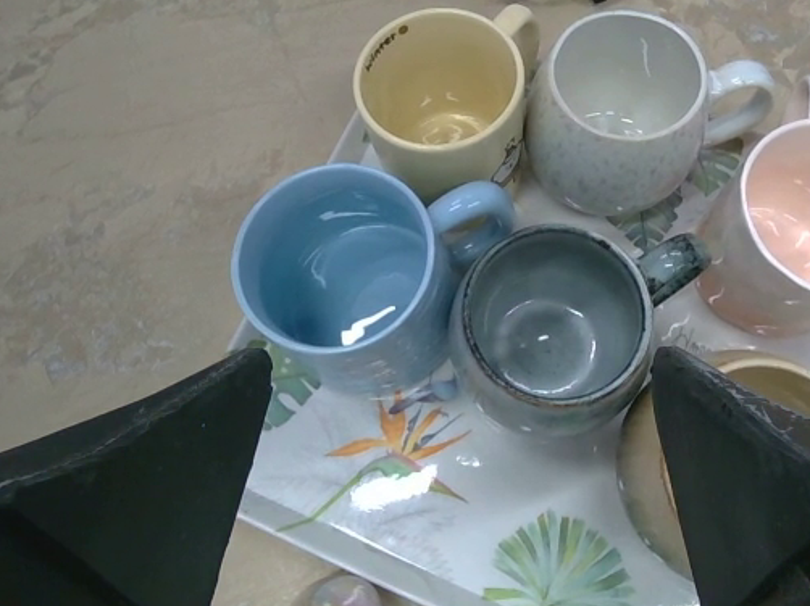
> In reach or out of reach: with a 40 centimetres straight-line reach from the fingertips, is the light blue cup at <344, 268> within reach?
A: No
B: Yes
B
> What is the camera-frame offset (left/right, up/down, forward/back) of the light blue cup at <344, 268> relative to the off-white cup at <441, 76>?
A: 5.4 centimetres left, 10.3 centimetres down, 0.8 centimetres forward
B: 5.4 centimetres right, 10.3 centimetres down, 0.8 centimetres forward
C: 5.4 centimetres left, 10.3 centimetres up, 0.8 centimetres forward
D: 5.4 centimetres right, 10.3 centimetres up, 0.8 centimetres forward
A
